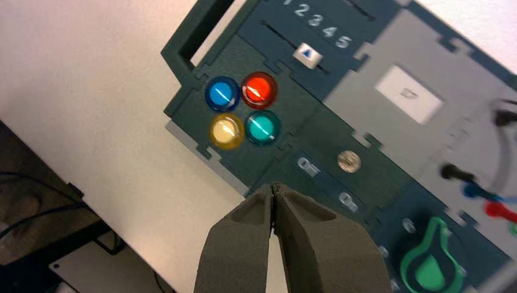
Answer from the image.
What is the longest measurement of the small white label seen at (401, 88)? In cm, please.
5.0
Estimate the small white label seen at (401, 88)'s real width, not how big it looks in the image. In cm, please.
2.5
